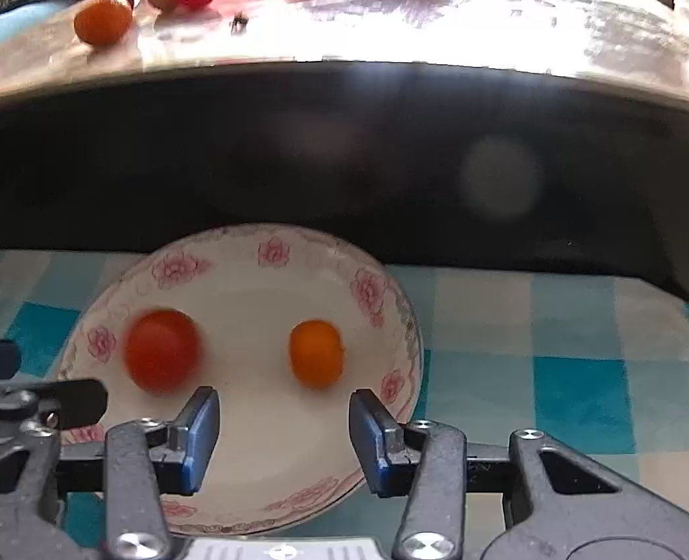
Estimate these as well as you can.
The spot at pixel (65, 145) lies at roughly 25.6 centimeters from the camera.
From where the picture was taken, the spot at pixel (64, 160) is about 26.6 centimeters away.
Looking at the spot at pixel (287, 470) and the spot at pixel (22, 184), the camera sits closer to the spot at pixel (287, 470).
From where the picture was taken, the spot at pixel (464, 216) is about 26.4 centimeters away.
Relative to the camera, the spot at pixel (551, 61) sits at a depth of 18.9 centimeters.
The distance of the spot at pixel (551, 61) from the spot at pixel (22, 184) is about 33.1 centimeters.
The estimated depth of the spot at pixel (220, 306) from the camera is 28.1 centimeters.
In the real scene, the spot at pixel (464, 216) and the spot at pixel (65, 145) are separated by 23.8 centimeters, point to point.
